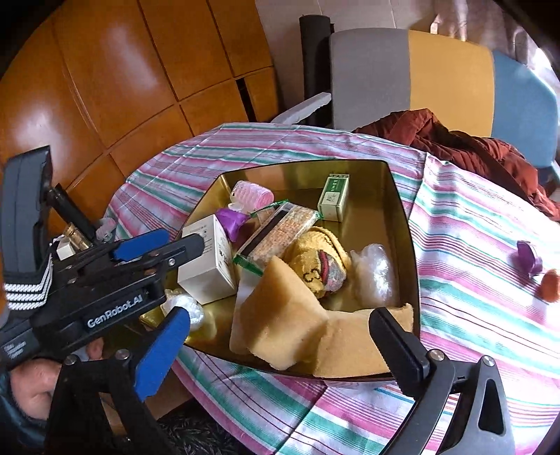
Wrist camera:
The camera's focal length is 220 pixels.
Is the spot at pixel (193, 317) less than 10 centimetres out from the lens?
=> Nope.
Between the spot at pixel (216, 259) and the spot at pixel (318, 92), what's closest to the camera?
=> The spot at pixel (216, 259).
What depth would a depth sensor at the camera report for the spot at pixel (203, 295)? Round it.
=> 23 centimetres.
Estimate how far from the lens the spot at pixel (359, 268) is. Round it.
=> 20 centimetres.
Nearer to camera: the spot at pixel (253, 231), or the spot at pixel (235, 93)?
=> The spot at pixel (253, 231).
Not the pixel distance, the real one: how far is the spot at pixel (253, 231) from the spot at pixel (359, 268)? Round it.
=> 16 centimetres.
